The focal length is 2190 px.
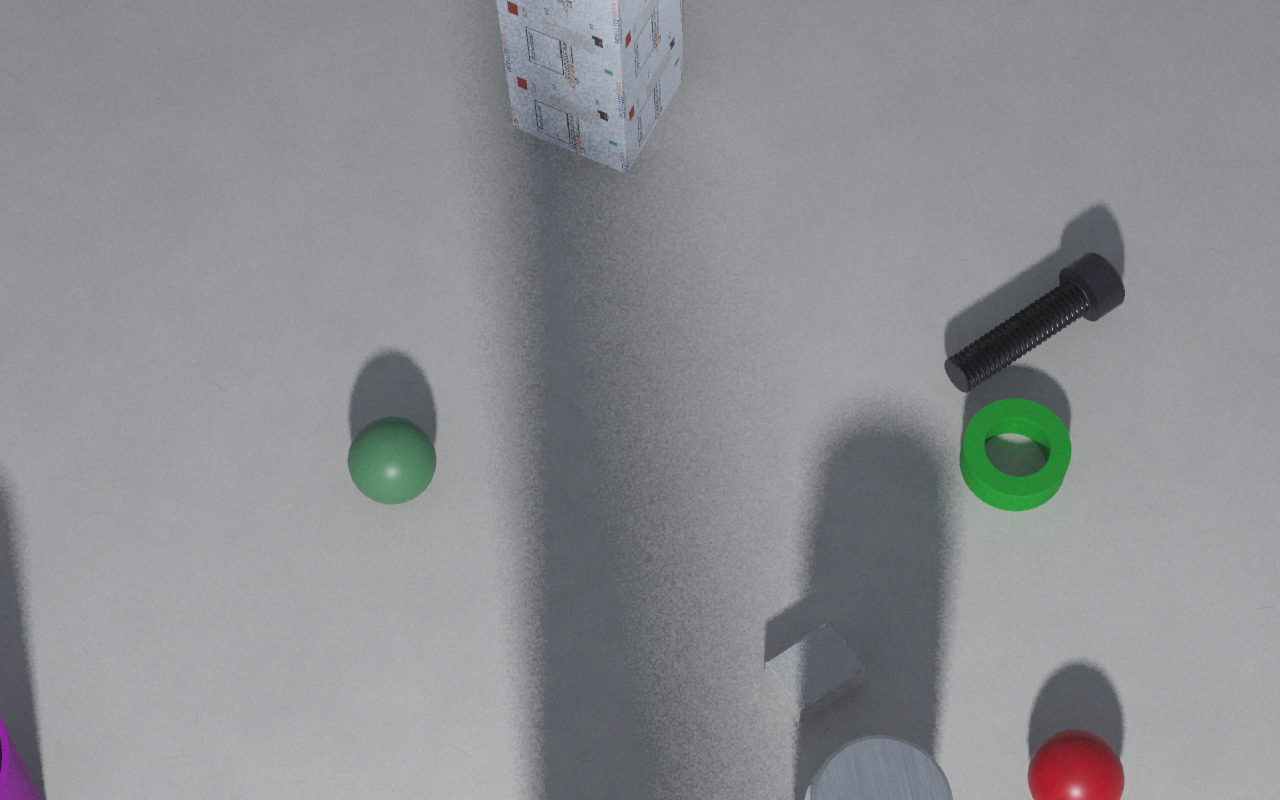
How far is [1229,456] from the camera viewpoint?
107.5cm

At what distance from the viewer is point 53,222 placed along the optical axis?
1.149 m

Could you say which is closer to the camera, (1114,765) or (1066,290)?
(1114,765)

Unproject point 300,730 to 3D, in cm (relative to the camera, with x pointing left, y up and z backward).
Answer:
(15.9, -15.5, -102.5)

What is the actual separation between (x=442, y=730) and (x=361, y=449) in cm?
13.9

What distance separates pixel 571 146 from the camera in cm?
115.5

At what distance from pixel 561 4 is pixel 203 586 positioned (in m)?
0.328

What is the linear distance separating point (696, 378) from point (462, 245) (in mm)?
144

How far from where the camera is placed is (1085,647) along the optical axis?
1.034 meters

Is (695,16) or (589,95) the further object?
(695,16)

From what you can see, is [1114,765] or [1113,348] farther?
[1113,348]

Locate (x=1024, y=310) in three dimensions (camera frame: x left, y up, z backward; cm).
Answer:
(-19.1, 4.4, -108.8)

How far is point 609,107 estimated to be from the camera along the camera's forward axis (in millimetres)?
1102

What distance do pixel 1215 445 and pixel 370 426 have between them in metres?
0.413

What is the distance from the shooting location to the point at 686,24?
119.4 cm

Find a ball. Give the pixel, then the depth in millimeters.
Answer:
[392,460], 1040 millimeters

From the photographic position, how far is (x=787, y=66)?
1.181 meters

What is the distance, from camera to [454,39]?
119.4cm
